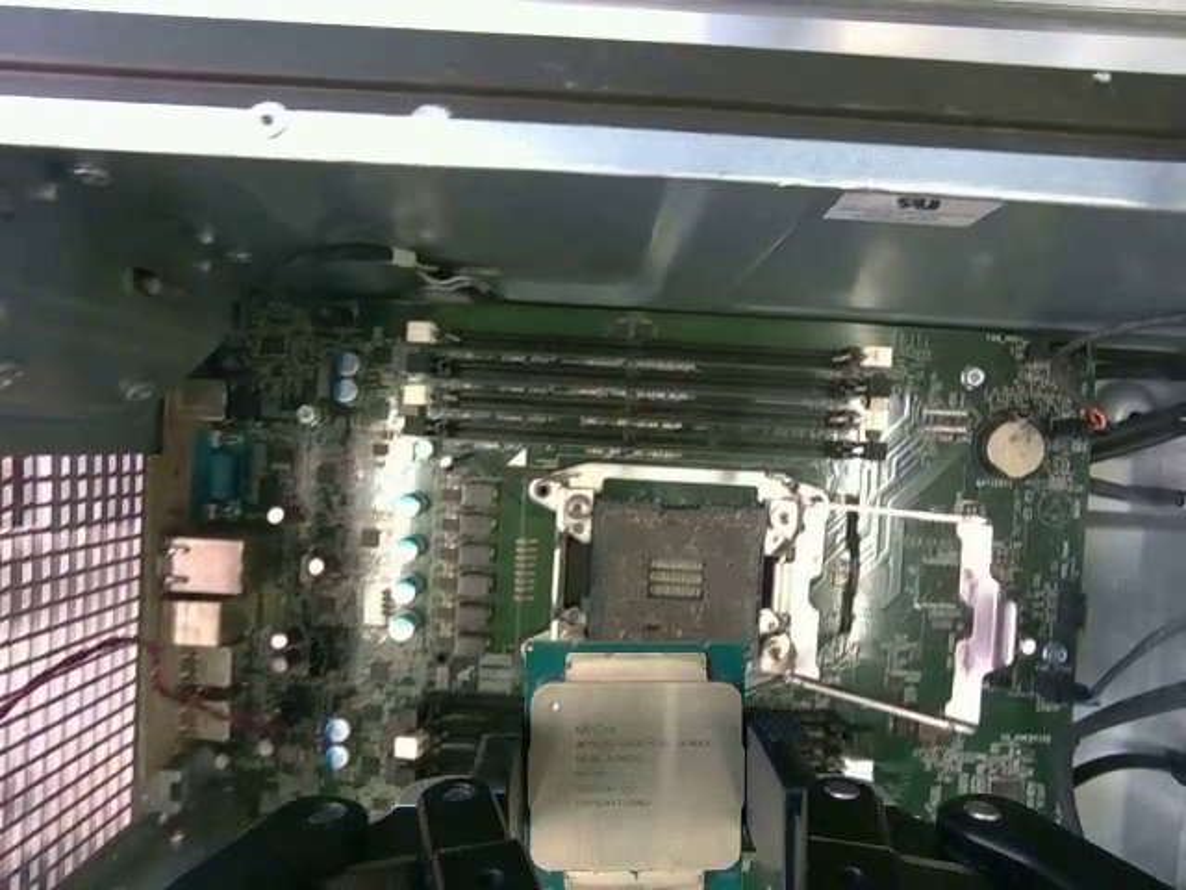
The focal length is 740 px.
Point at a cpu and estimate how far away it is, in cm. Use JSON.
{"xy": [634, 761], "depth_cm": 14.8}
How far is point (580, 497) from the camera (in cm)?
25.0
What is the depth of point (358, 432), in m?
0.255
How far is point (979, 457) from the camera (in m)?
0.254
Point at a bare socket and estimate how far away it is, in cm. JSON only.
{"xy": [677, 577], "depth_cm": 25.3}
